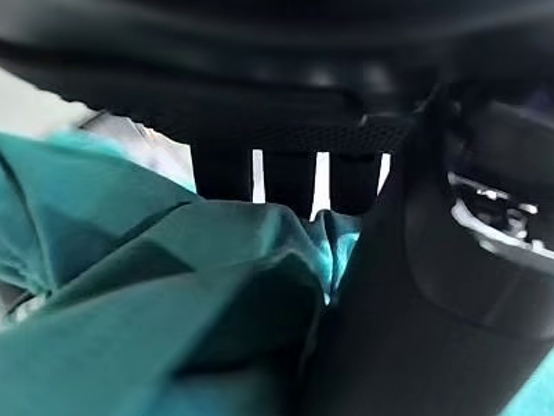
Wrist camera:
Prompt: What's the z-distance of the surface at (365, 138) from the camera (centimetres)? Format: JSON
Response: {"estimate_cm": 8.7}

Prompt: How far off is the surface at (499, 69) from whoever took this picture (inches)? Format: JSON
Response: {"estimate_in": 2.3}

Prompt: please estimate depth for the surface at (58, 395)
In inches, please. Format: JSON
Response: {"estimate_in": 2.9}

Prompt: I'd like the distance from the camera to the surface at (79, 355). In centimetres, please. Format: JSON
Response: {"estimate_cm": 8.1}

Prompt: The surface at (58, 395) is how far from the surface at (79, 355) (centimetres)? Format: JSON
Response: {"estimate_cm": 0.9}

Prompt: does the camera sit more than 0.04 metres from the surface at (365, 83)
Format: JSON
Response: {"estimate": true}

